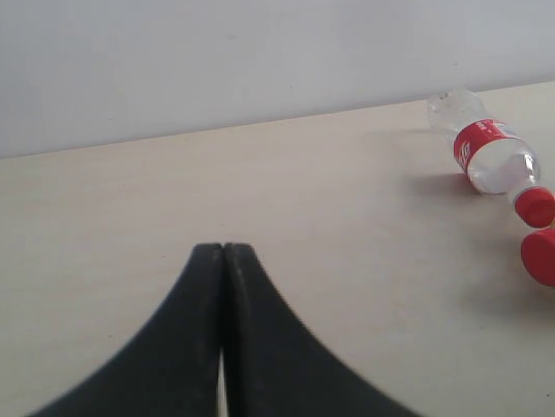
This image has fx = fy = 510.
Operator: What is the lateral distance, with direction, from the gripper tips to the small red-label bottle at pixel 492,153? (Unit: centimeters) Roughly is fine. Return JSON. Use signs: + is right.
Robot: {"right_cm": 25}
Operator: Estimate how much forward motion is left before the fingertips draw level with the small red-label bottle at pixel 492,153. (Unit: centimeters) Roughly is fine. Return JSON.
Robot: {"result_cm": 35}
